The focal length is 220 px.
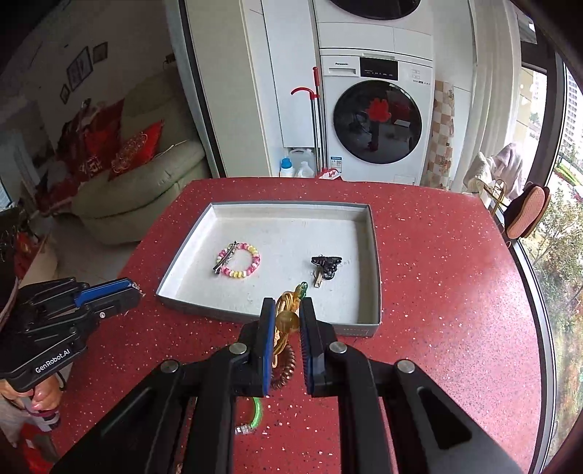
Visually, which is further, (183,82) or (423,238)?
(183,82)

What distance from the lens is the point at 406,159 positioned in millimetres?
1090

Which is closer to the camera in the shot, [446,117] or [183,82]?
[183,82]

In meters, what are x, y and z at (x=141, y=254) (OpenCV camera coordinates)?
(-0.296, 0.012, 0.393)

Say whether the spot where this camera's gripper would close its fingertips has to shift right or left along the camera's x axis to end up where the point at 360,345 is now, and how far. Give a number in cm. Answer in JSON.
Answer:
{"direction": "right", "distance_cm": 8.5}

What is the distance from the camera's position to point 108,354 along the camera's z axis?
245 millimetres

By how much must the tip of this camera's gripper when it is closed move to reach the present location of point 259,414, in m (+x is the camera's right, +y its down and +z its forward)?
(-0.027, 0.132, 0.053)

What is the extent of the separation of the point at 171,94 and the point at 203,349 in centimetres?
158.6

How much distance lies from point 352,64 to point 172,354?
49.88 inches

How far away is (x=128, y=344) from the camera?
257 mm

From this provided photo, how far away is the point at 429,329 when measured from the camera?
22.6 cm

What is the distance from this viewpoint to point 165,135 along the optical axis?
1.173 meters

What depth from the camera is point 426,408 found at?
45 mm

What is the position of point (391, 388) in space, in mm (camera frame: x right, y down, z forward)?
(35, 47, 58)

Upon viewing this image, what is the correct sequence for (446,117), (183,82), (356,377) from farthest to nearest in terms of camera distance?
(446,117), (183,82), (356,377)

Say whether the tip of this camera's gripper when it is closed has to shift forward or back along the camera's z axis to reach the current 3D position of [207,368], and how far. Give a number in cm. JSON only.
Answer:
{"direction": "back", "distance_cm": 6.6}

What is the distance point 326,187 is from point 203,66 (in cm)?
85.9

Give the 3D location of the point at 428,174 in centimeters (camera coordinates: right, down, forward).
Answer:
(90.1, -47.2, 114.9)

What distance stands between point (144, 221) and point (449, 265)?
1252mm

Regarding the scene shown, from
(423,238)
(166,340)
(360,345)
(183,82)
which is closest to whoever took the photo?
(360,345)

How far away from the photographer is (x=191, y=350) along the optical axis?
9.81 inches

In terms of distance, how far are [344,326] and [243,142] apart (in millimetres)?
1008

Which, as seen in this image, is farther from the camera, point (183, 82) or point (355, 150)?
point (355, 150)

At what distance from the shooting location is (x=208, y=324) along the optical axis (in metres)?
0.275

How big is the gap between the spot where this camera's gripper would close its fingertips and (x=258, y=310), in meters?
0.158

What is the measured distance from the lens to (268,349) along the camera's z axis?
0.077 meters

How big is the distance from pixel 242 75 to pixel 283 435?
109.5 cm
